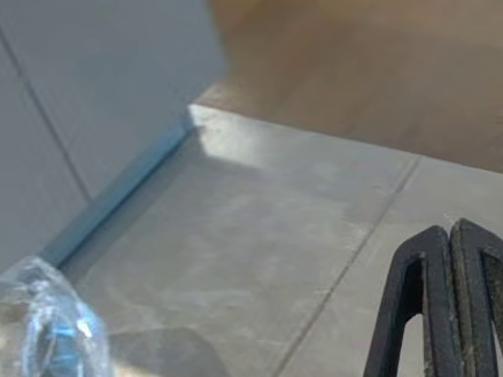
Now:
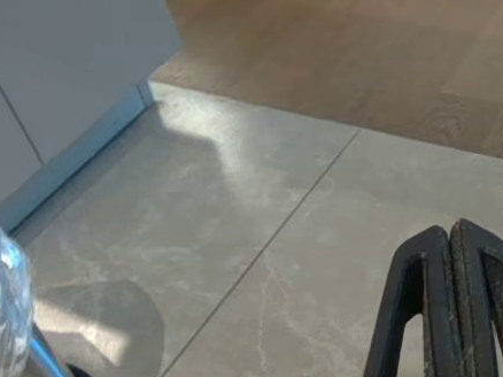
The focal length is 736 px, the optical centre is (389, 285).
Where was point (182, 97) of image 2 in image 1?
[224, 121]
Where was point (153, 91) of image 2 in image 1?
[193, 115]
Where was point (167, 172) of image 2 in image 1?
[216, 206]
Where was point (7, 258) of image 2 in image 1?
[84, 326]
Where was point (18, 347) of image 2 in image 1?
out of view
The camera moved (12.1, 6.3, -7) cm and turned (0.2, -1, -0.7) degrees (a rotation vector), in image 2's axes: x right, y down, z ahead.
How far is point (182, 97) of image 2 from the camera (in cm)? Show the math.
In image 1: (224, 121)
Lens distortion: small
Without the rotation = (224, 121) rotated by (-0.2, 1, 0.7) degrees = (240, 122)
Shift in x = 240 − 182 = 58 px
Pixels from centre = 240 − 389 = -149 px
Depth = (focal length × move right − pixels from centre × move ahead) / shift = (736 × 12.1 − (-149) × (-7)) / 58 = (8905.6 − 1043) / 58 = 7862.6 / 58 = 135.6 cm
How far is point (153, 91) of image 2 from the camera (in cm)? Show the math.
In image 1: (193, 115)
Lens distortion: small
Without the rotation = (193, 115) rotated by (-0.2, 1, 0.7) degrees = (209, 116)
Shift in x = 209 − 153 = 56 px
Pixels from centre = 209 − 389 = -180 px
Depth = (focal length × move right − pixels from centre × move ahead) / shift = (736 × 12.1 − (-180) × (-7)) / 56 = (8905.6 − 1260) / 56 = 7645.6 / 56 = 136.5 cm
